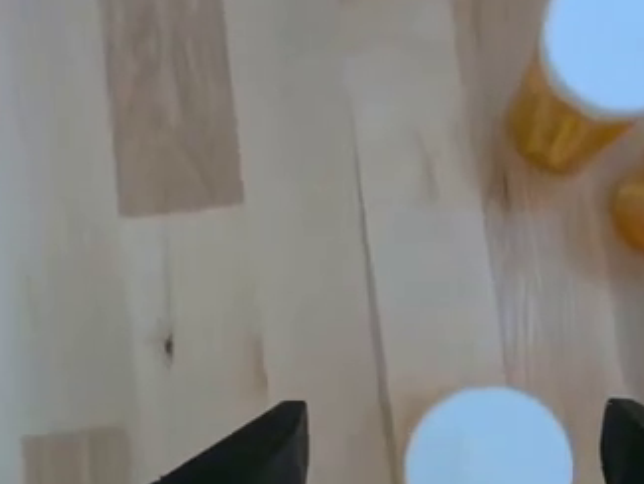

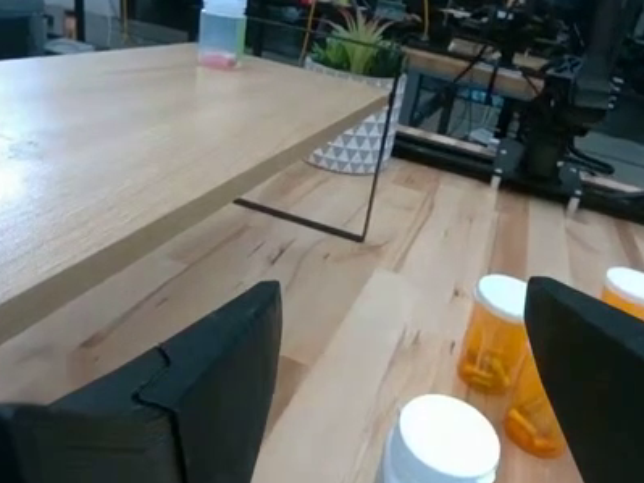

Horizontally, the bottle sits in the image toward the left.
